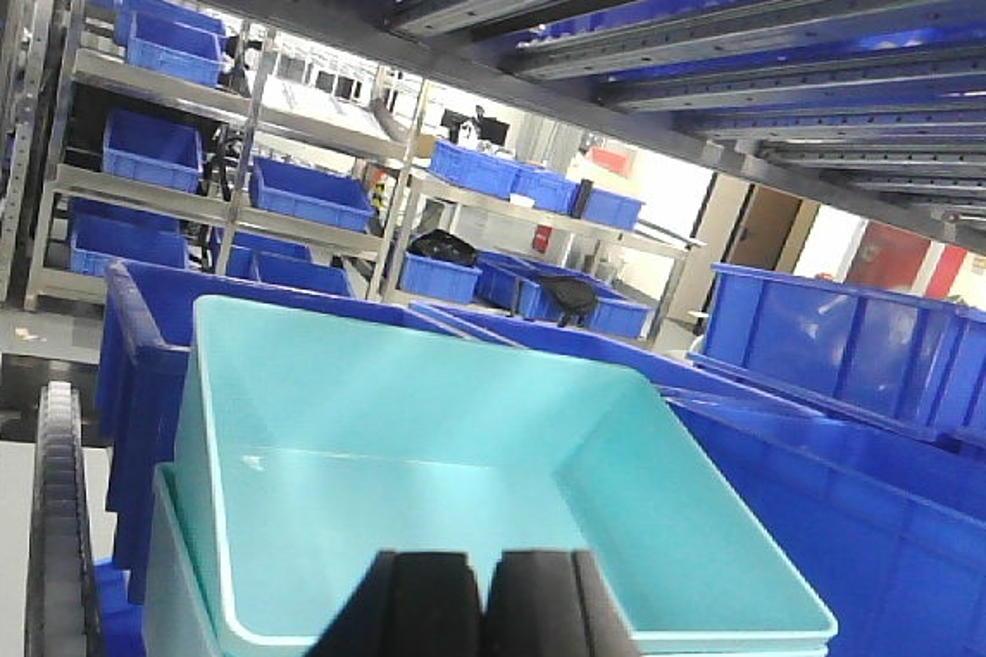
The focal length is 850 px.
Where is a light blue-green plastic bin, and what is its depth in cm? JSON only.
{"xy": [362, 438], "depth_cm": 57.0}
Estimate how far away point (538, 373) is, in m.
0.591
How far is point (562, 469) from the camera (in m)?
0.639
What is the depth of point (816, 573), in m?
0.699
